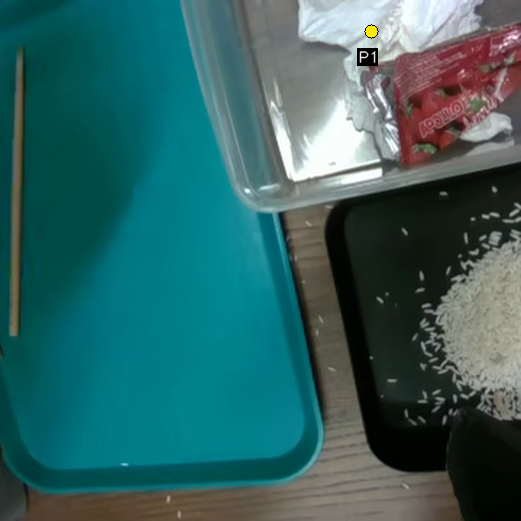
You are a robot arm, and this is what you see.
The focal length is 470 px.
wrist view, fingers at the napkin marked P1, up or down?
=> Up.
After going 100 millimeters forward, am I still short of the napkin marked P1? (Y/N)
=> Y.
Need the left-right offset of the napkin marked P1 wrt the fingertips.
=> Right by 88 millimeters.
